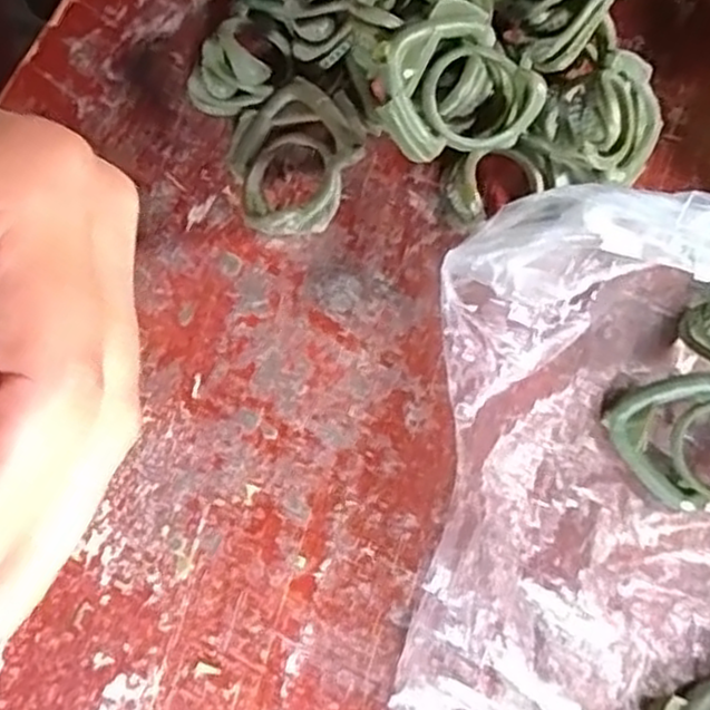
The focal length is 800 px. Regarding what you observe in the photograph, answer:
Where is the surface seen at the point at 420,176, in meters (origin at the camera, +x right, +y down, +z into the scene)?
(0.017, -0.047, 0.204)

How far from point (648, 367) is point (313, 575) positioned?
0.312 feet

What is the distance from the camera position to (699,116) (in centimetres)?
21.5

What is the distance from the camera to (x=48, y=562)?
0.14 metres

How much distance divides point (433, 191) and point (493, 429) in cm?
6.1

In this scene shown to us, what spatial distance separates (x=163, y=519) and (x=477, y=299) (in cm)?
9.0

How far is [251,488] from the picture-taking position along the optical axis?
19.3 cm

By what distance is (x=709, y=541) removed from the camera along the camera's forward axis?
20.2 cm

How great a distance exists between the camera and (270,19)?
19.8 centimetres

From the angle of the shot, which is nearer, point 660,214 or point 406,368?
point 660,214

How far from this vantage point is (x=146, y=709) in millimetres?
186

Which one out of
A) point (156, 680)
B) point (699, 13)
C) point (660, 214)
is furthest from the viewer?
point (699, 13)

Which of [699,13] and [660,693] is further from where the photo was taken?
[699,13]

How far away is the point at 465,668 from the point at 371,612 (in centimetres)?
2.3

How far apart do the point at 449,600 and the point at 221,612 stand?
52mm

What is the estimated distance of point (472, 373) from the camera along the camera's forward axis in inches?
7.77

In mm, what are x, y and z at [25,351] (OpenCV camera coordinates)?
(-53, -1, 124)

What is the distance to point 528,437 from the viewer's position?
0.655 ft

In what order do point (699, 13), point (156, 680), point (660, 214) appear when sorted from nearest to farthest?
point (660, 214)
point (156, 680)
point (699, 13)

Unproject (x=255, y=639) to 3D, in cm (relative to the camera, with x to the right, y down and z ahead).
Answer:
(-2.3, 6.2, 19.0)

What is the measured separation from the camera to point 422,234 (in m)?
0.20

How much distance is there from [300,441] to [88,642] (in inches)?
2.52
